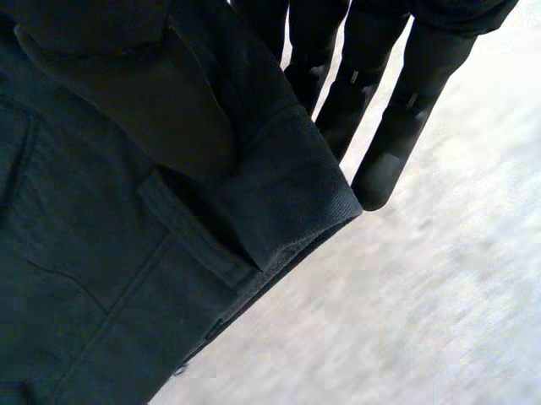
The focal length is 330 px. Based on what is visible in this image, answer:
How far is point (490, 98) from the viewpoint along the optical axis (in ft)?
2.034

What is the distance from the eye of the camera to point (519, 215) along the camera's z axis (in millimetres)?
568

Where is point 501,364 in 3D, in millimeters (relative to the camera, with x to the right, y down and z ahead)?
(362, 254, 510)

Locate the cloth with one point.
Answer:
[84,279]

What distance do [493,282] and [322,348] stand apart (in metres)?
0.301

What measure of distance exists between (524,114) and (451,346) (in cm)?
44.5

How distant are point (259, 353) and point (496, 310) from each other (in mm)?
383

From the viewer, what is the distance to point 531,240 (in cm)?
55.8

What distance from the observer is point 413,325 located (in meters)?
0.518

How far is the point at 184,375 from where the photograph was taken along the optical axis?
0.487 metres

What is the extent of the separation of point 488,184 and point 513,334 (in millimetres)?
247

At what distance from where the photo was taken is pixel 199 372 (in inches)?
19.25

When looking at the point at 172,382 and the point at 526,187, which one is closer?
the point at 172,382

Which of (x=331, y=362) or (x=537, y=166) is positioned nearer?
(x=331, y=362)

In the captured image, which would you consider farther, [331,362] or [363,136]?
[363,136]

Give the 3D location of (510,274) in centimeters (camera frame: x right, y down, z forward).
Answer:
(40.0, 12.4, 54.3)

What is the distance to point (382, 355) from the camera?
50.5 centimetres

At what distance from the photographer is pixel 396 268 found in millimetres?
537
